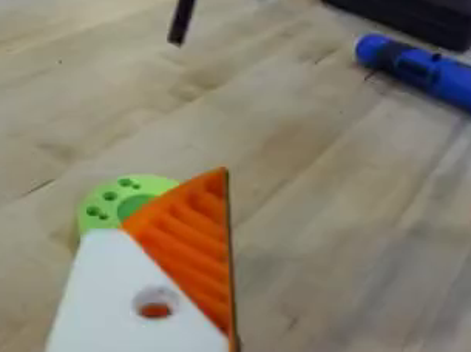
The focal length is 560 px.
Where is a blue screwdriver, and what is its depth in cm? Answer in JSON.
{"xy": [470, 88], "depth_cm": 59.6}
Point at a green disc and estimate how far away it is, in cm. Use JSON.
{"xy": [121, 196], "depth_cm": 39.6}
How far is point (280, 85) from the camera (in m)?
0.607
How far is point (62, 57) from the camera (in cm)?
58.8
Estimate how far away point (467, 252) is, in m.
0.431
